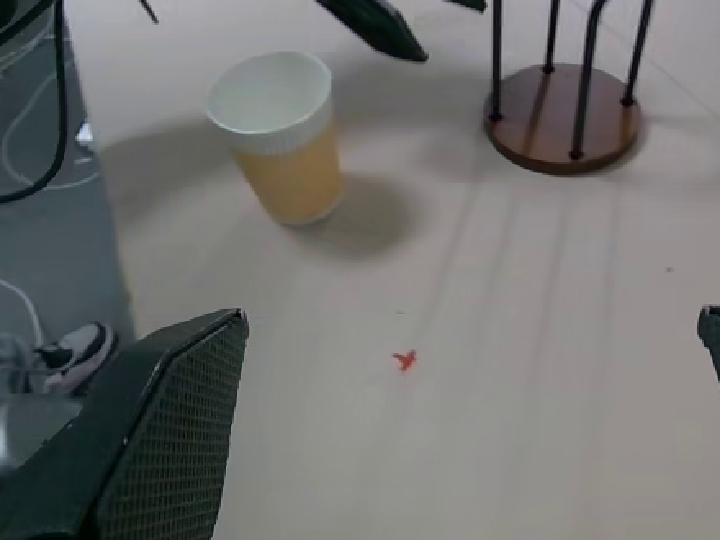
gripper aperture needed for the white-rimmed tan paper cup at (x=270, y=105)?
~2.3 inches
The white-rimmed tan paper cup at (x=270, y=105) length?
~4.0 inches
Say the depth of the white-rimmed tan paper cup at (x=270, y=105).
~15.1 inches
